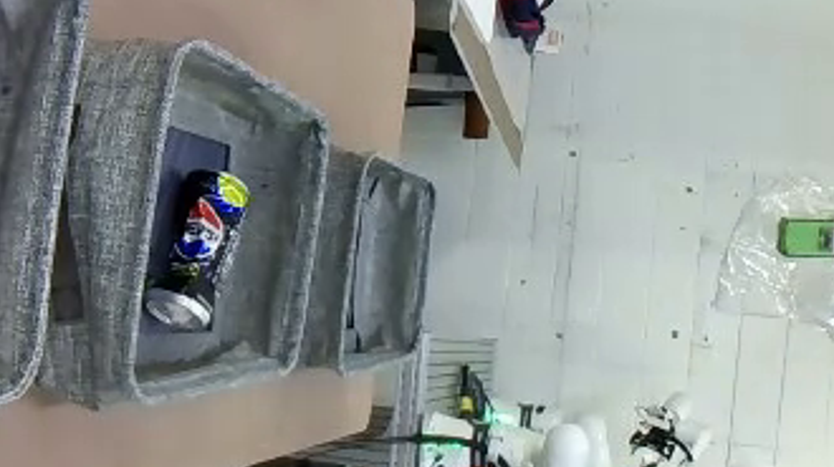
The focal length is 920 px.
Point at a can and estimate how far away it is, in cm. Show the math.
Pixel: (180, 299)
Endpoints: (172, 326), (222, 172)
Apparent size = sqrt((222 - 172)**2 + (326 - 172)**2) = 162 px
Physical size ~ 12.0 cm
Depth = focal length * physical size / apparent size = 920 * 12.0 / 162 = 68.1 cm
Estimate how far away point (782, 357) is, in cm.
350.1
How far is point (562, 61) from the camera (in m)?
3.72
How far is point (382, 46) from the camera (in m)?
1.12
